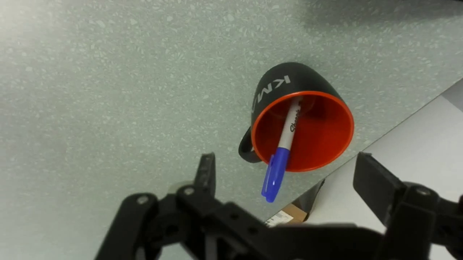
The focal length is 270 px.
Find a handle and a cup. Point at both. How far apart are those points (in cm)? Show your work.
Handle: at (248, 154), depth: about 27.6 cm
Cup: at (323, 133), depth: about 27.3 cm
Difference across the image: about 8.1 cm
Depth difference = 27.6 - 27.3 = 0.3 cm
Straight-line distance = sqrt(difference across the image^2 + depth difference^2) = sqrt(8.1^2 + 0.3^2) = 8.1 cm
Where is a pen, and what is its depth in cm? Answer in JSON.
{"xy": [279, 159], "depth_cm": 24.6}
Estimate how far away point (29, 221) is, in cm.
46.8
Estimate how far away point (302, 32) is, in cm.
26.6
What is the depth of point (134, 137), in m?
0.351
